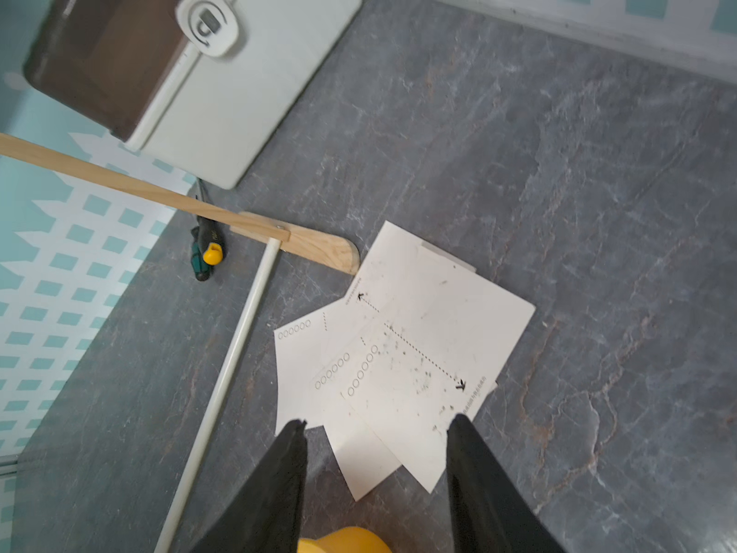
From this vantage point, how far off is the grey tabletop at pixel (632,240)?
about 19.1 cm

is the surface at (334,161) more distant from the lens than the surface at (65,492)
no

In this picture, how far from the camera is the surface at (707,343)?
about 16.4 cm

